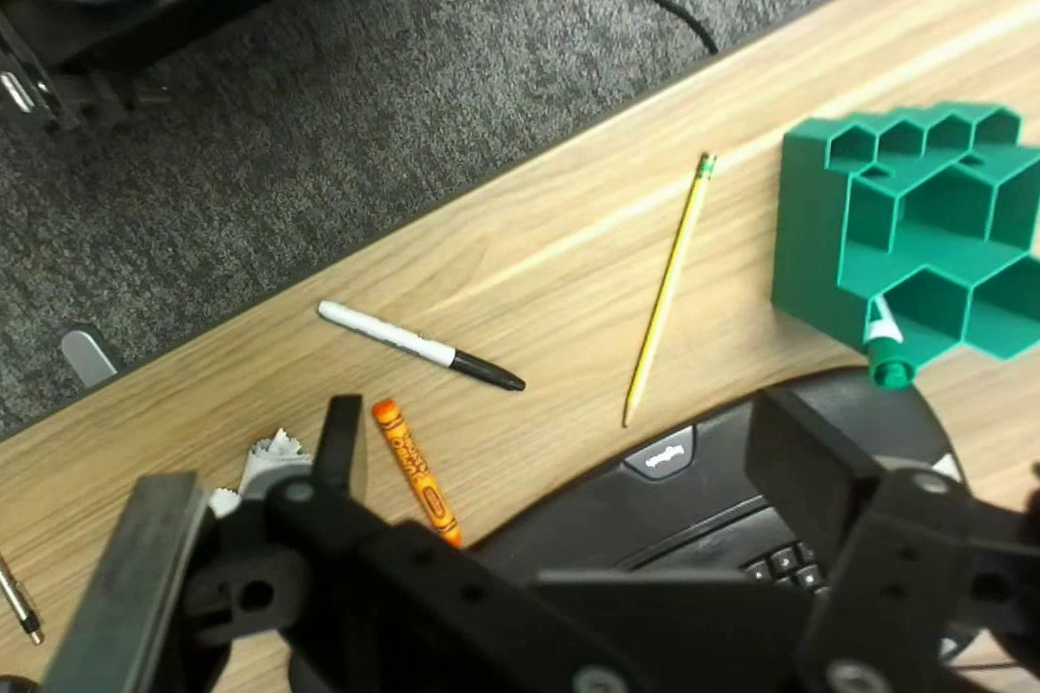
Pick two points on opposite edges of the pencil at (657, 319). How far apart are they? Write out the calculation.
Actual size ≈ 17.4 cm
Opposite edges: (624, 426), (709, 154)
Apparent size = sqrt((709 - 624)^2 + (426 - 154)^2) = 285 px
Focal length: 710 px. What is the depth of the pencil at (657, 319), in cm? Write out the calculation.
Distance from the camera = focal length * actual size / apparent size = 710 * 17.4 / 285 = 43.3 cm
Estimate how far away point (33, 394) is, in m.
1.221
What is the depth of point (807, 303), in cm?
40.8
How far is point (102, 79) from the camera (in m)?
1.035
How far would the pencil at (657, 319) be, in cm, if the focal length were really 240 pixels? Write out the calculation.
Distance from the camera = focal length * actual size / apparent size = 240 * 17.4 / 285 = 14.7 cm
